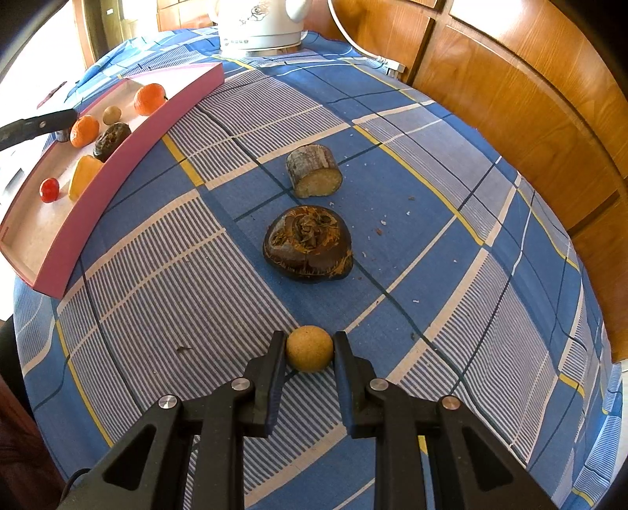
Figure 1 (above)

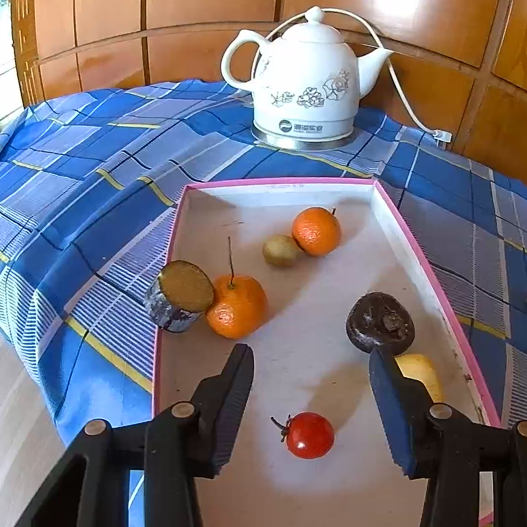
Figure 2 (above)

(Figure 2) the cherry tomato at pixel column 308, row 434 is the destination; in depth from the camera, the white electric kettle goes closer
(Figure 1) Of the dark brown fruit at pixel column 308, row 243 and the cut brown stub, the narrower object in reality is the cut brown stub.
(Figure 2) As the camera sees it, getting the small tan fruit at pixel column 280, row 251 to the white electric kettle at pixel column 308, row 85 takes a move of 2 centimeters right, 21 centimeters up and 10 centimeters forward.
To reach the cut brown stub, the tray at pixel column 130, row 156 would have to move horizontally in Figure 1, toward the right.
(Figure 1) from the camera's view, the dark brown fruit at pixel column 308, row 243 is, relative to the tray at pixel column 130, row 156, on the right.
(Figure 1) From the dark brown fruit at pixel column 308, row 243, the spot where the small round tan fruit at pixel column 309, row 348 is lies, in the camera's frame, 0 centimeters right, 5 centimeters down and 2 centimeters back.
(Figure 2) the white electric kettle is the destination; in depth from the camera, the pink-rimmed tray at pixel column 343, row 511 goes farther
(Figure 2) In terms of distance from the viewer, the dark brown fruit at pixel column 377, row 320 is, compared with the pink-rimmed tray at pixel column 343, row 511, farther.
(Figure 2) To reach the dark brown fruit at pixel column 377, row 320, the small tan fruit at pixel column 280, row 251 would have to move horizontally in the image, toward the right.
